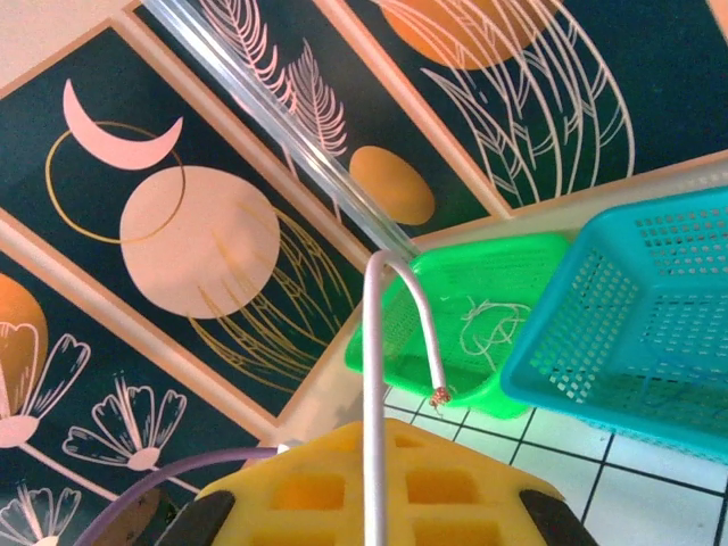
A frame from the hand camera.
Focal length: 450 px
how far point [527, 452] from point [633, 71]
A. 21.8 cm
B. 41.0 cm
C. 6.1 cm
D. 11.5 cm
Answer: B
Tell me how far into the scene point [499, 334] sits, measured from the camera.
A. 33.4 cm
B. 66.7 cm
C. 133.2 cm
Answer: B
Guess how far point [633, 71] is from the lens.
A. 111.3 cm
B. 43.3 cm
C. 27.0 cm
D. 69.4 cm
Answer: B
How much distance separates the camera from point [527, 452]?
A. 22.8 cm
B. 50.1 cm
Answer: B
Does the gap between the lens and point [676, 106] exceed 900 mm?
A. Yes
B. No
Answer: B
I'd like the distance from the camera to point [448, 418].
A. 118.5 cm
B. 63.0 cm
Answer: B
